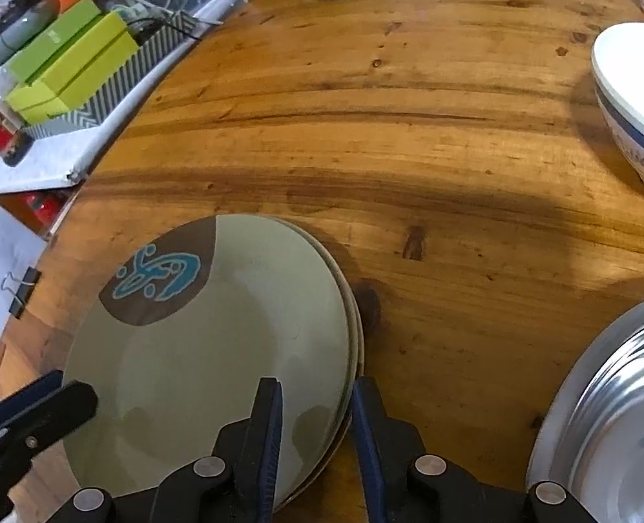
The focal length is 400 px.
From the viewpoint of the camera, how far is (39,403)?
0.422 feet

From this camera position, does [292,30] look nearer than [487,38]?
No

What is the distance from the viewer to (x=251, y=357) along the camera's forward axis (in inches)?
5.82

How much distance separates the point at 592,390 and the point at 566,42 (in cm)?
26.7

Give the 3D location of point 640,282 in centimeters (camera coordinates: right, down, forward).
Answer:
(14.0, 0.6, 13.3)

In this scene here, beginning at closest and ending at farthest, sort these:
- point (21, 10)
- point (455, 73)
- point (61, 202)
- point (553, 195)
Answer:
point (553, 195) → point (455, 73) → point (21, 10) → point (61, 202)

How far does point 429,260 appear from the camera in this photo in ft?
0.58

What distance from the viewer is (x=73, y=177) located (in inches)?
16.10

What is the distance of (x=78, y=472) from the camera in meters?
0.13

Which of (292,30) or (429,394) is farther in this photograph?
(292,30)

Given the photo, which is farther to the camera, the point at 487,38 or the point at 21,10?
the point at 21,10

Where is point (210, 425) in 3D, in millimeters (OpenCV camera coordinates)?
(-43, 63, 140)

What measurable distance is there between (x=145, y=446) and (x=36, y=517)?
0.15 metres

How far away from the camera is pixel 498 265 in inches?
6.42

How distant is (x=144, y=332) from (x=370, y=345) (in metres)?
0.11

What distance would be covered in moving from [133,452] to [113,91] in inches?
18.28

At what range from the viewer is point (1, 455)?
99 mm

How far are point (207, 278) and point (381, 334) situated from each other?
82 millimetres

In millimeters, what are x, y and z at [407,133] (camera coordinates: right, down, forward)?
(51, -76, 224)

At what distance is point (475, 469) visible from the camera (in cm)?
12.4

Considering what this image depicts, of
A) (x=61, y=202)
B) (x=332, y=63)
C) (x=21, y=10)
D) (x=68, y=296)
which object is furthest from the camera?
(x=61, y=202)

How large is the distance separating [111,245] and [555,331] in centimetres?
29.3

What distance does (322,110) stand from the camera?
0.865ft
